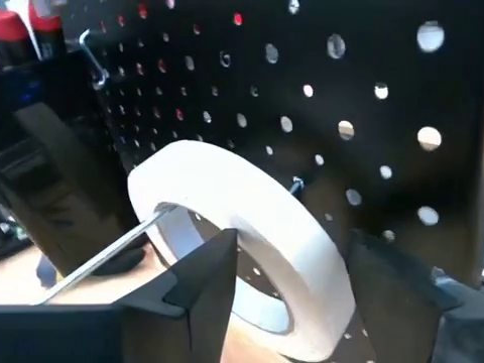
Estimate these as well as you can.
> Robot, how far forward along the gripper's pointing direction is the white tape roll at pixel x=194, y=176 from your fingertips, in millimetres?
14 millimetres
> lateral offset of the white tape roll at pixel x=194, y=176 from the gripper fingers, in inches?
left by 1.4 inches
